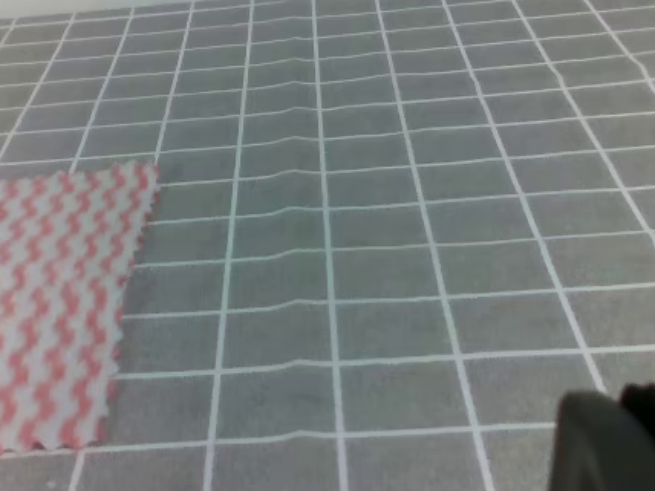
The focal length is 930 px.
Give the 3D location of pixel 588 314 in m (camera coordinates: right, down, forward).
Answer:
(0.098, 0.026, 0.363)

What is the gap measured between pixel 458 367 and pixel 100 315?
14.5 cm

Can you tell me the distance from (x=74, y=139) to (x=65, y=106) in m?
0.047

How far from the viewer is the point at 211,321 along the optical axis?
36.8cm

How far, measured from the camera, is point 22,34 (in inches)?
25.31

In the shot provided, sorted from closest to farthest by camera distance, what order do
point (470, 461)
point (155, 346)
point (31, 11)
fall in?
point (470, 461) → point (155, 346) → point (31, 11)

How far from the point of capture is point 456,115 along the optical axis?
505 millimetres

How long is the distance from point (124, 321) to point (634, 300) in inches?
7.83

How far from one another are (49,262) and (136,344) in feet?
0.256

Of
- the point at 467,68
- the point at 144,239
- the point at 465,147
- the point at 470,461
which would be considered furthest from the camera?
the point at 467,68

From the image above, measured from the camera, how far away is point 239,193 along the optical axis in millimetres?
450

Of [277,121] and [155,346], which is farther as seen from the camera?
[277,121]

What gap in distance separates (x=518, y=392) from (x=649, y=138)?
0.648ft

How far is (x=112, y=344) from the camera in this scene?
14.13 inches

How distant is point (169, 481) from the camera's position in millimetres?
301

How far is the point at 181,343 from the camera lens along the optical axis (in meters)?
0.358

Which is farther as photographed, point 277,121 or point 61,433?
point 277,121

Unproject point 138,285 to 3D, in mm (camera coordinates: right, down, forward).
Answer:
(-81, 17, 392)

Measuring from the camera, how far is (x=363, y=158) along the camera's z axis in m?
0.472

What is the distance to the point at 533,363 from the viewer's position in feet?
1.119

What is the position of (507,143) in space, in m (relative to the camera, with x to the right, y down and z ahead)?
(0.089, -0.051, 0.476)

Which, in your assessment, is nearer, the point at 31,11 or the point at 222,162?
the point at 222,162

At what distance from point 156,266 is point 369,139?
144 mm
